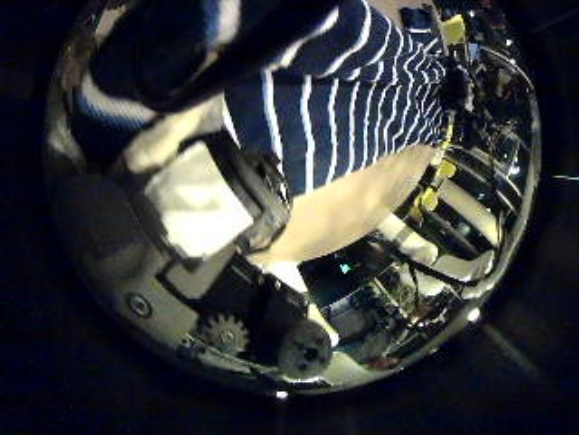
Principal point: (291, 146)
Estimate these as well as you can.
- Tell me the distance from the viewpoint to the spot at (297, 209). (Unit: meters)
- approx. 0.182 meters
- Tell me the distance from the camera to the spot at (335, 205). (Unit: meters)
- approx. 0.214 meters
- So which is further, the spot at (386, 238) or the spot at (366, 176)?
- the spot at (386, 238)
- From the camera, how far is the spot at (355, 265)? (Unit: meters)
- approx. 0.361 meters
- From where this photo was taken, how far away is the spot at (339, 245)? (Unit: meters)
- approx. 0.312 meters
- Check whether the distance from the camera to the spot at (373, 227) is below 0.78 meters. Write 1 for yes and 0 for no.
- 1
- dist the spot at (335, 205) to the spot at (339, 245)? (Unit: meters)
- approx. 0.206 meters
